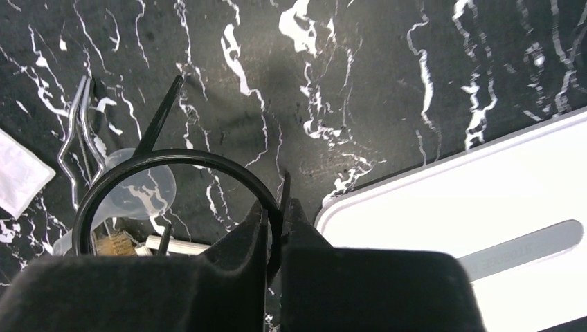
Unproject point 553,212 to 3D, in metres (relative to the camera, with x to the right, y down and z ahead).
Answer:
(0.234, 0.039, 0.268)

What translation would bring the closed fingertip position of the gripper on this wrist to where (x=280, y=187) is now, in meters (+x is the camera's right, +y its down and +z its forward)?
(-0.004, -0.001, 0.112)

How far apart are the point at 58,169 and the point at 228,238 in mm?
233

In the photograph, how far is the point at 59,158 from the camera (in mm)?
241

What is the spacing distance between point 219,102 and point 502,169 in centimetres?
24.4

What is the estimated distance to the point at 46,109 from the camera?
0.757ft

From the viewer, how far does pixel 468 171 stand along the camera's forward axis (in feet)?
0.84

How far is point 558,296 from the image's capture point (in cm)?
29.6

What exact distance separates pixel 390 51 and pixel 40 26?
259 mm

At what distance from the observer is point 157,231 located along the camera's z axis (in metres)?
0.27

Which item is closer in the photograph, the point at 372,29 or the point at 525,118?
the point at 372,29

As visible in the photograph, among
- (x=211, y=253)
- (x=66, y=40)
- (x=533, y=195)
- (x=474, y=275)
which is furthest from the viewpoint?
(x=474, y=275)

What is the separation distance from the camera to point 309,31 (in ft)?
0.74

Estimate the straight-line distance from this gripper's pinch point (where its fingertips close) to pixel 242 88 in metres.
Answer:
0.12

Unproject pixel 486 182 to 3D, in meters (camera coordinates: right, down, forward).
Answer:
(0.167, 0.012, 0.258)

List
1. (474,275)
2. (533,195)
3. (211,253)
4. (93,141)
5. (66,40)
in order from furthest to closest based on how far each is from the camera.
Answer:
(474,275) → (533,195) → (93,141) → (66,40) → (211,253)

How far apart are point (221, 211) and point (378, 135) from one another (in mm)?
150

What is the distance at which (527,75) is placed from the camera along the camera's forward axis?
244 mm

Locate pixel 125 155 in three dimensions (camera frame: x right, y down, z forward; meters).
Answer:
(-0.138, -0.011, 0.245)

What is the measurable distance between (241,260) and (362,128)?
0.20 meters

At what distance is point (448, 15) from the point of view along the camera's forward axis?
0.746 feet

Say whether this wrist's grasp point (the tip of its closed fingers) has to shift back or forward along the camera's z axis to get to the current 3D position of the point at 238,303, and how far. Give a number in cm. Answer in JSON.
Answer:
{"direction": "back", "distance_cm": 9.6}

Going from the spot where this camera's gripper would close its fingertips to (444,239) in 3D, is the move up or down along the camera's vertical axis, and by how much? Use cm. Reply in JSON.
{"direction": "down", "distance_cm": 4.7}

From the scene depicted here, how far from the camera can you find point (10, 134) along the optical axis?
23.4 cm

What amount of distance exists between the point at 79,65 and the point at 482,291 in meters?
0.40

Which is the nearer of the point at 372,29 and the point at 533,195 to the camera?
the point at 372,29
